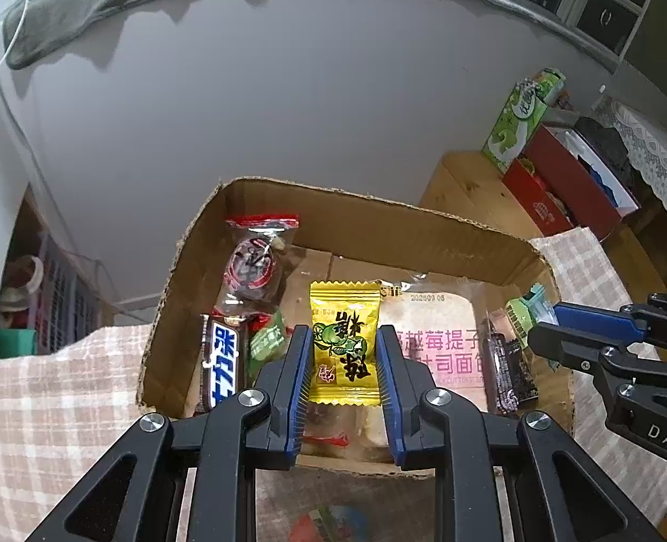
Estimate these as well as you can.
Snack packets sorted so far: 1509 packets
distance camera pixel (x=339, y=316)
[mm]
Depth: 124 mm.

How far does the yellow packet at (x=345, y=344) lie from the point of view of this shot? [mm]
The yellow packet at (x=345, y=344) sits about 122 mm away.

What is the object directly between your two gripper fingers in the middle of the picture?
It is a small yellow snack packet with dark writing and a green cartoon figure.

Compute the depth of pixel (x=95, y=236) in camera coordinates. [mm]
613 mm from the camera.

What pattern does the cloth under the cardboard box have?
A checked pattern

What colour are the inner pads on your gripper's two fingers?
Dark blue

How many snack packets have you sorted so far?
I have sorted 1509 packets so far.

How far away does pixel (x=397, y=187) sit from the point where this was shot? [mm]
It's roughly 854 mm from the lens.

